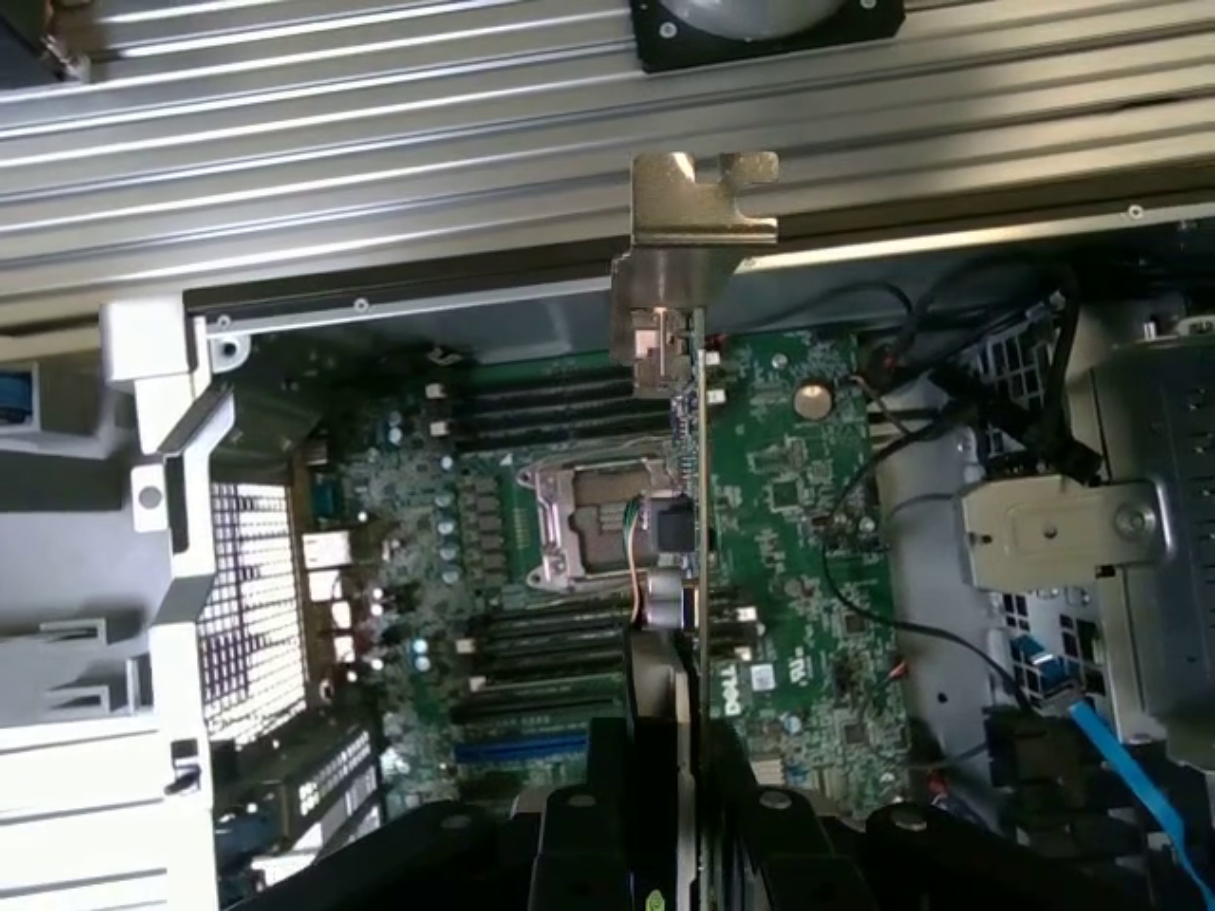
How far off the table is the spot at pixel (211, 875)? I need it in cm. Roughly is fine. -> The spot at pixel (211, 875) is 16 centimetres above the table.
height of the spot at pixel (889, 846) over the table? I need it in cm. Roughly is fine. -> Relative to the table, the height of the spot at pixel (889, 846) is 33 centimetres.
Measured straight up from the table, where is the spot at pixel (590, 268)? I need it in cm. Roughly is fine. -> Measured up from the table, the spot at pixel (590, 268) is at 17 centimetres.
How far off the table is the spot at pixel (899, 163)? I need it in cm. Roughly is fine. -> Measured up from the table, the spot at pixel (899, 163) is at 0 centimetres.
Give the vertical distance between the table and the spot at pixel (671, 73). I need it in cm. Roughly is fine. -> Relative to the table, the height of the spot at pixel (671, 73) is 0 centimetres.
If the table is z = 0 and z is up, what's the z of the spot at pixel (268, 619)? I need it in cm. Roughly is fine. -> The spot at pixel (268, 619) is 8 centimetres above the table.
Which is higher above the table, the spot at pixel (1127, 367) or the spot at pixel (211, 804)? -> Of the spot at pixel (1127, 367) and the spot at pixel (211, 804), the spot at pixel (211, 804) is higher.
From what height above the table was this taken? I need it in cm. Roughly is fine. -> The lens's height over the table is 42 centimetres.
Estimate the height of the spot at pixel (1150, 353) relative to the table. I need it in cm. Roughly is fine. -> The spot at pixel (1150, 353) is 11 centimetres above the table.
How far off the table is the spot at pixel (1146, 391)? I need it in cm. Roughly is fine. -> The spot at pixel (1146, 391) is 10 centimetres above the table.
